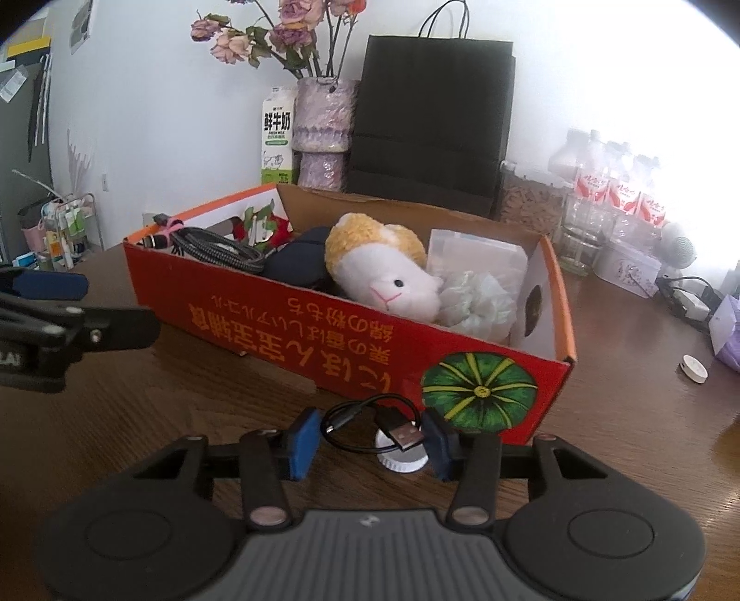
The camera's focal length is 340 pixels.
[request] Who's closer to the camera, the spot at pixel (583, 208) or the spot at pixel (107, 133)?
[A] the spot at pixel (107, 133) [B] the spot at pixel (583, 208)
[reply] B
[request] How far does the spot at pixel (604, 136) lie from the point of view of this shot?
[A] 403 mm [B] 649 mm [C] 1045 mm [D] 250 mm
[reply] A
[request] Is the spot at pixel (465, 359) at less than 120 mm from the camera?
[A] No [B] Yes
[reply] A
